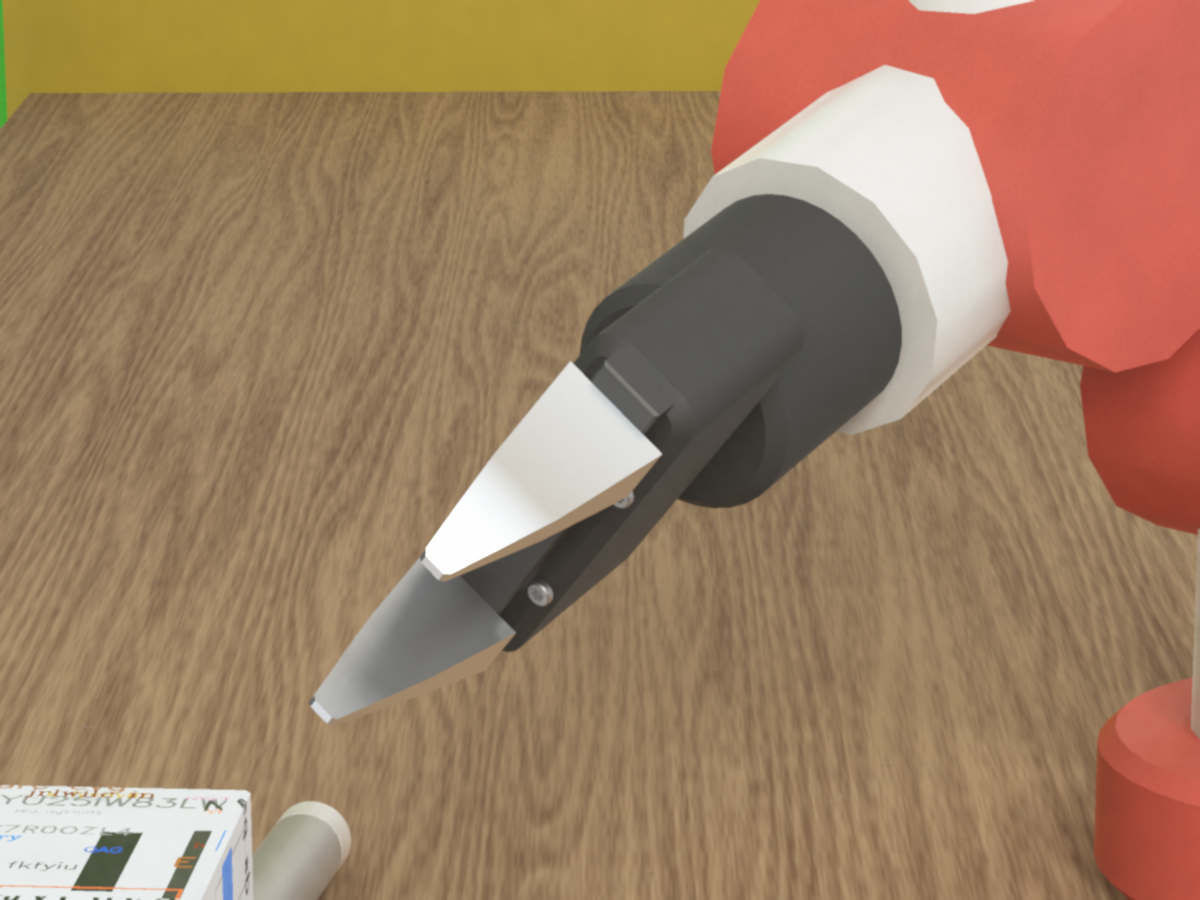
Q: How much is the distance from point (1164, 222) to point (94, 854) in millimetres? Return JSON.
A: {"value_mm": 257}
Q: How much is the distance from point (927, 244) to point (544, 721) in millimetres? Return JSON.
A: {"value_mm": 292}
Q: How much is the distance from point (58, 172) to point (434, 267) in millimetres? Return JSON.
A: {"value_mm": 266}
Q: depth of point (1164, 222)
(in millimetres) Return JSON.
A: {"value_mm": 811}
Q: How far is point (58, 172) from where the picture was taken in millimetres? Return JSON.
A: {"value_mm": 1761}
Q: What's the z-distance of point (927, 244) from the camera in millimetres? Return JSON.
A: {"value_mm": 768}
